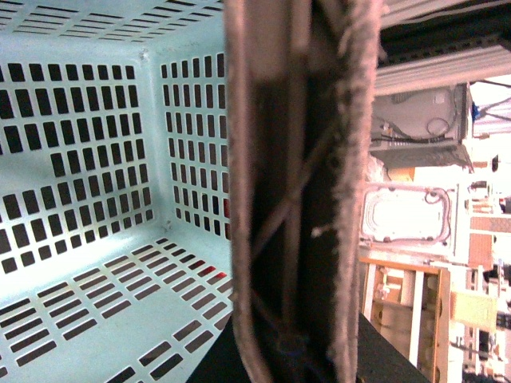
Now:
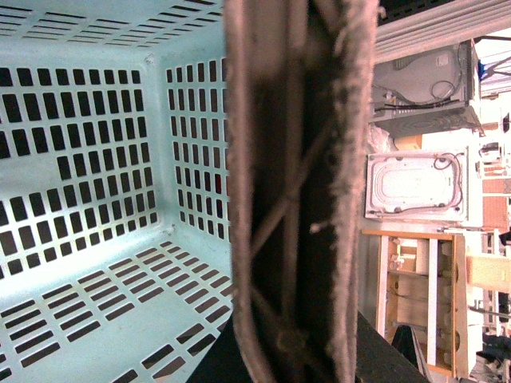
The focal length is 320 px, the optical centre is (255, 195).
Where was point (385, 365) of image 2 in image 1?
on the gripper
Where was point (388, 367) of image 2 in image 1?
on the gripper
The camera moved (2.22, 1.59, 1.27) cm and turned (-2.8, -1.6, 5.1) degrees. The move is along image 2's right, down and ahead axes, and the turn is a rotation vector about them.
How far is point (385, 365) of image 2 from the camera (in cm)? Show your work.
Same point in image 1: it moves with the camera, so can't triangulate
Estimated depth ≈ 6.7 cm
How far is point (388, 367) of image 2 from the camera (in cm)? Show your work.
Same point in image 1: it moves with the camera, so can't triangulate
Estimated depth ≈ 6.6 cm
